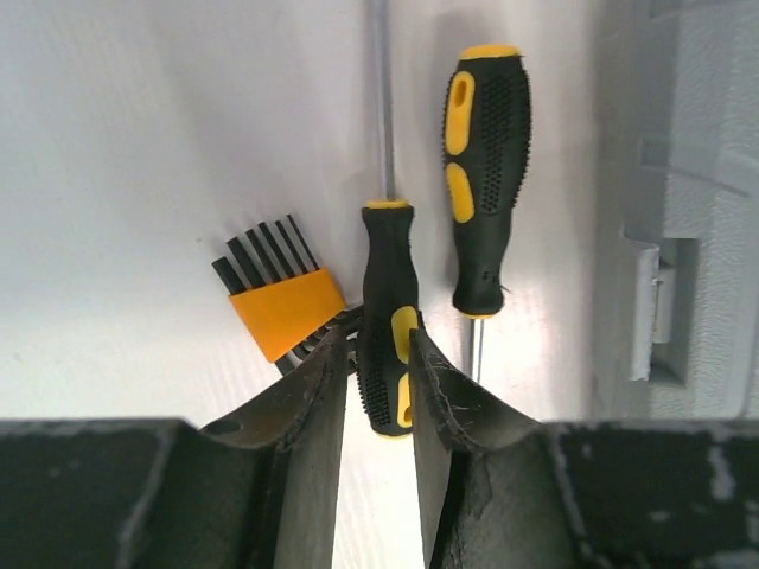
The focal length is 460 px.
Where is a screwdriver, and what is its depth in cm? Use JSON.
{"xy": [489, 115], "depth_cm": 12.6}
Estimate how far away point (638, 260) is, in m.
0.14
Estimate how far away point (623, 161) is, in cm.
14.6
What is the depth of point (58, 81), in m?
0.14
